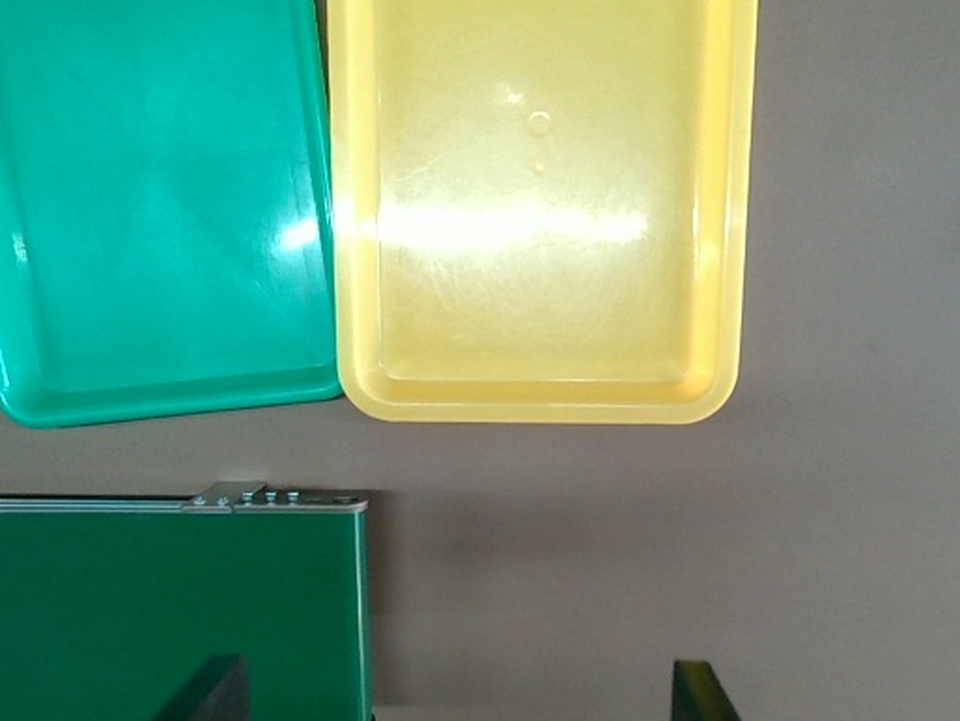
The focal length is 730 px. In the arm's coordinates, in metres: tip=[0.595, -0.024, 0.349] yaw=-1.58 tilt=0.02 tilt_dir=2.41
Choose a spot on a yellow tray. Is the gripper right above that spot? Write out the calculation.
Yellow tray: at (540, 120)
Where the gripper would land: (500, 434)
Offset right in the picture ≈ 0.031 m
Offset up in the picture ≈ 0.211 m
Picture right, in the arm's axes = (cos(yaw), sin(yaw)) = (cos(-1.58), sin(-1.58)) = (-0.009, -1.000)
Picture up, in the arm's axes = (-sin(yaw), cos(yaw)) = (1.000, -0.009)
Move = offset right · picture right + offset up · picture up = 0.031 · (-0.009, -1.000) + 0.211 · (1.000, -0.009) = (0.211, -0.033) m
Goal = tip + move = (0.595, -0.024) + (0.211, -0.033) = (0.806, -0.057) m
Distance to move = √(0.211² + (-0.033)²) = 0.214 m
Lined up (within 0.02 m)? 0.214 ≥ 0.02, so no
